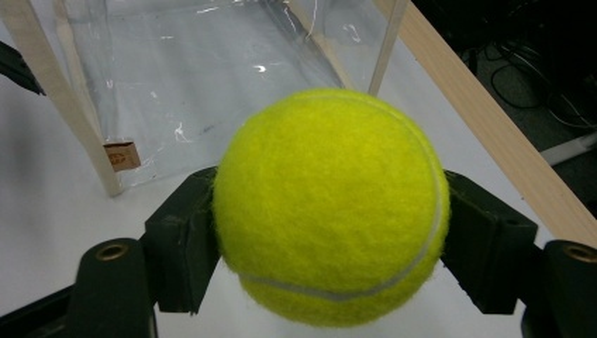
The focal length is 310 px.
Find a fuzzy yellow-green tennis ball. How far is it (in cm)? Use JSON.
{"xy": [332, 207], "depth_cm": 6.8}
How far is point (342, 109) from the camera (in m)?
0.078
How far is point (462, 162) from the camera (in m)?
0.319
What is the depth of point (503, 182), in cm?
31.7
